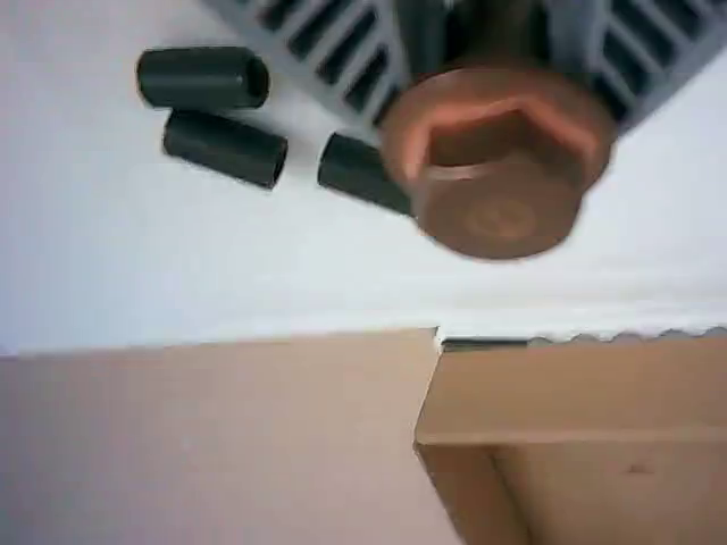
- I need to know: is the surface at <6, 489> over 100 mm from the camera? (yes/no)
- Yes
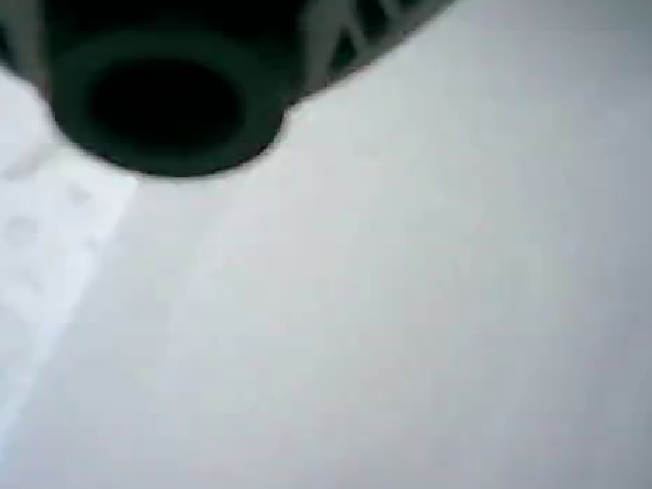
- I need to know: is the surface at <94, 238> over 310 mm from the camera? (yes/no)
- No
